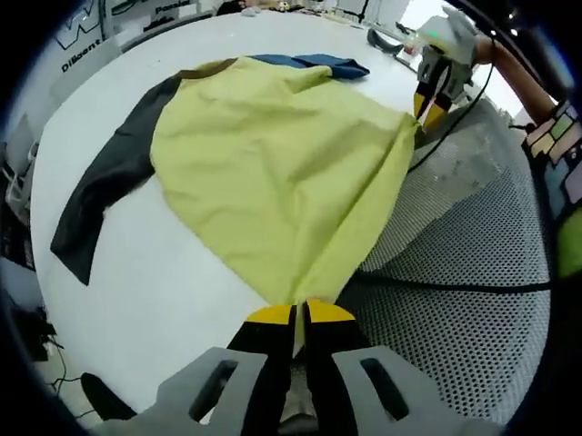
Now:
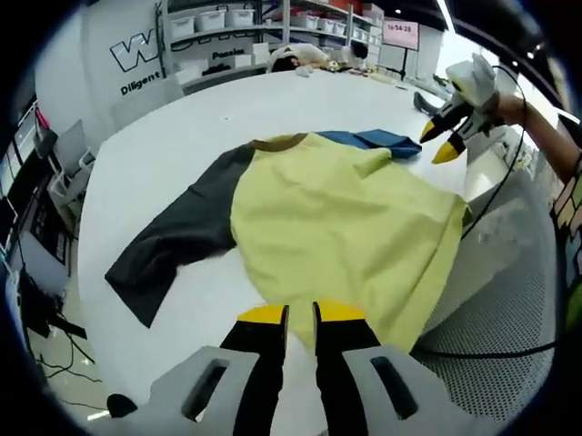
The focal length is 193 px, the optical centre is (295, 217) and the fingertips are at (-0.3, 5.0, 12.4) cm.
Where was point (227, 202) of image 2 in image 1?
[149, 132]
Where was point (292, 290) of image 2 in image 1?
[211, 206]
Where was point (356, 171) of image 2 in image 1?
[287, 85]
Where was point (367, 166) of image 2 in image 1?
[301, 81]
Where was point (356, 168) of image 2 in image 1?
[288, 82]
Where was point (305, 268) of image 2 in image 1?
[225, 180]
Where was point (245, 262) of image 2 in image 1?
[163, 186]
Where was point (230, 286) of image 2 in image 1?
[150, 216]
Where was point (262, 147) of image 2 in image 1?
[189, 76]
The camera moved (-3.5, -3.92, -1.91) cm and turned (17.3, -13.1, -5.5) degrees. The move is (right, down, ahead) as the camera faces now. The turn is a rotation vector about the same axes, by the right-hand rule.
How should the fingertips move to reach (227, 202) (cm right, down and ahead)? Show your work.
In image 1: (149, 132)
Lens distortion: too large to triangulate
Depth ~ 26.0 cm
Right of the camera ~ -9.6 cm
Down from the camera ~ -2.2 cm
From the fingertips = (right, down, depth) - fingertips = (-9.6, -2.2, 26.0) - (-0.3, 5.0, 12.4) = (-9.3, -7.2, 13.6) cm
Between the fingers? no
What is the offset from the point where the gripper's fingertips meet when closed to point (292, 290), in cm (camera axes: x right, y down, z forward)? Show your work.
In image 1: (211, 206)
Lens distortion: too large to triangulate
Depth ~ 18.8 cm
Right of the camera ~ -0.3 cm
Down from the camera ~ 7.4 cm
From the fingertips = (right, down, depth) - fingertips = (-0.3, 7.4, 18.8) - (-0.3, 5.0, 12.4) = (0.0, 2.4, 6.4) cm
Between the fingers? no
